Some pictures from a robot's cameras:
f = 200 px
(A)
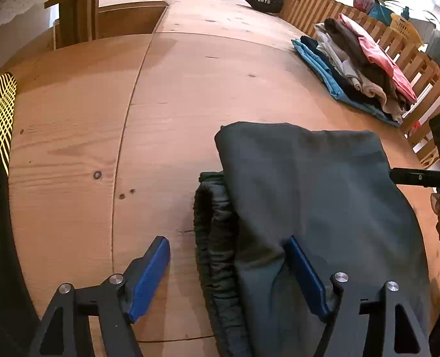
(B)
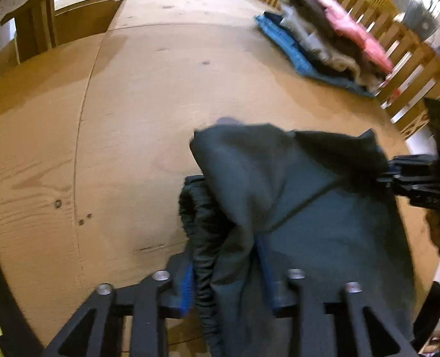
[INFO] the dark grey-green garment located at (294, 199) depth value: 14.5 cm.
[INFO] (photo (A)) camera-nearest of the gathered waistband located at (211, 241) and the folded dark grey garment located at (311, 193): The gathered waistband.
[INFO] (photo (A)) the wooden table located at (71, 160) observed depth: 13.2 cm.
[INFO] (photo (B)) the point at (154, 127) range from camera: 16.7 cm.
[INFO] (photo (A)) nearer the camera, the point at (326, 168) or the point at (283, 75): The point at (326, 168).
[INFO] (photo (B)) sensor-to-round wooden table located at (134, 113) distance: 16.9 cm.
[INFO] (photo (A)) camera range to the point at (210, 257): 10.5 cm.
